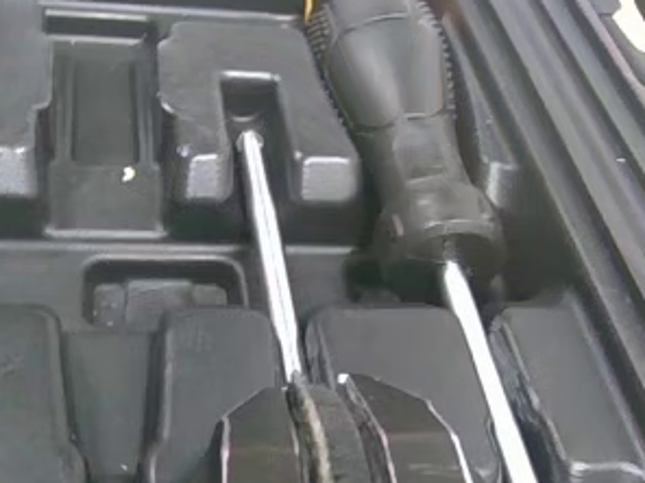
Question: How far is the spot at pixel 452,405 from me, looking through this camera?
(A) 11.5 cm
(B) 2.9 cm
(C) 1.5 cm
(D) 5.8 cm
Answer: A

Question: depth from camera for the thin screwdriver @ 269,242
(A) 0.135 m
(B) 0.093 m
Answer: A

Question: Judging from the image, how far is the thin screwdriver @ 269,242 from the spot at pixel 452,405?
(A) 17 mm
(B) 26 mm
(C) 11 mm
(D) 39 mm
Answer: D

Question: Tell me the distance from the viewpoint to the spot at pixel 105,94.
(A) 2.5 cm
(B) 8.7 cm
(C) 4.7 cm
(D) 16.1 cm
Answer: D

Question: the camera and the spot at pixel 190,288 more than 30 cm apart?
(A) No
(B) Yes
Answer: A

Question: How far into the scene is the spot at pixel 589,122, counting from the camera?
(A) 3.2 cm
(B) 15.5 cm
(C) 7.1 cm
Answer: B

